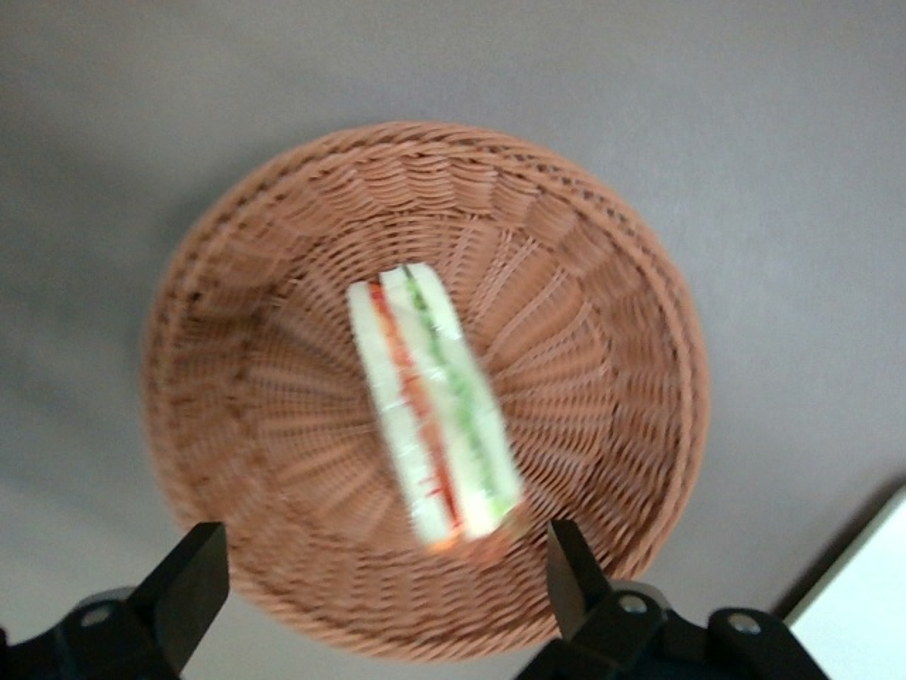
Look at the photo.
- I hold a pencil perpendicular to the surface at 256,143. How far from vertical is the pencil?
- approx. 0 deg
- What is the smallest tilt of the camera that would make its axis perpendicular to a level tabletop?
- approx. 14 deg
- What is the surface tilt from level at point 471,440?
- approx. 57 deg
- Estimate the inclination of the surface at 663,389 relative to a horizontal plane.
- approx. 61 deg
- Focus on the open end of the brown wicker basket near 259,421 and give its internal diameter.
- approx. 10.7 inches
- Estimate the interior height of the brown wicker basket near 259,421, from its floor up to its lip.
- approx. 1.7 inches
